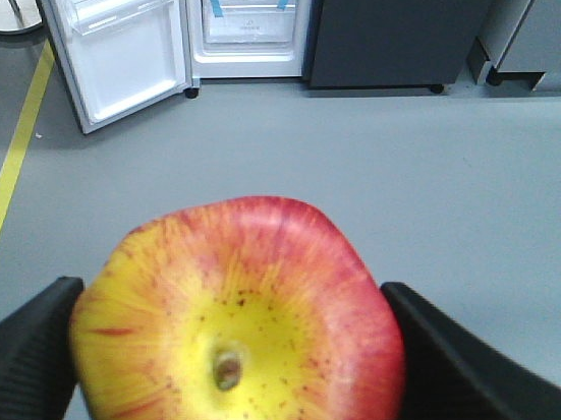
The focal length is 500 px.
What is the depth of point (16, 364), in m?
0.083
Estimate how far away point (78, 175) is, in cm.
145.0
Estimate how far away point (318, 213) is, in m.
0.115
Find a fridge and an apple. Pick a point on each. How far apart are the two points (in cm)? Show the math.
Fridge: pixel (138, 31), depth ~ 135.9 cm
Apple: pixel (233, 327), depth ~ 10.0 cm
Gap in the image plane ~ 52.6 cm
Depth gap = 135.9 - 10.0 = 125.9 cm
Total distance = sqrt(gap in the image plane**2 + depth gap**2) = sqrt(52.6**2 + 125.9**2) = 136.4 cm
